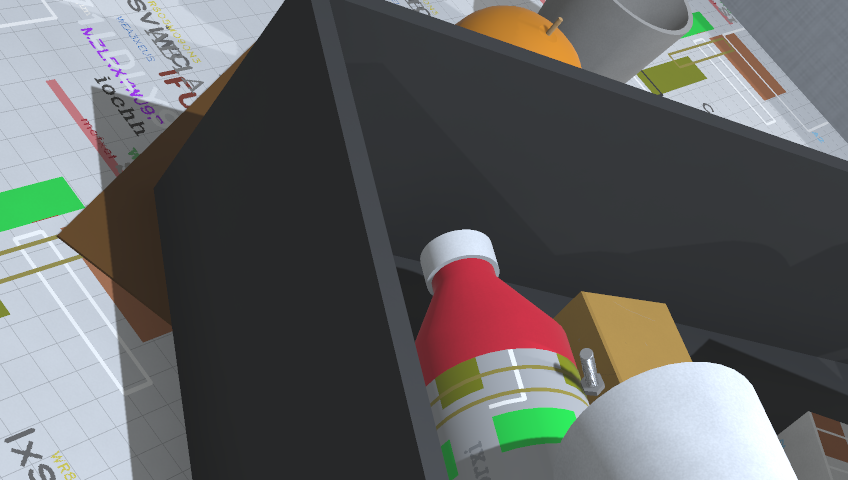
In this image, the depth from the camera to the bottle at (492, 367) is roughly 55.3 cm.
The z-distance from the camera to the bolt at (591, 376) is 55.7 cm.
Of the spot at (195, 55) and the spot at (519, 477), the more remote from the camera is the spot at (195, 55).
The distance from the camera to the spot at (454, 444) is 54.4 cm.
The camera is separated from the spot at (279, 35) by 53.8 cm.
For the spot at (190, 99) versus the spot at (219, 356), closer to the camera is the spot at (219, 356).
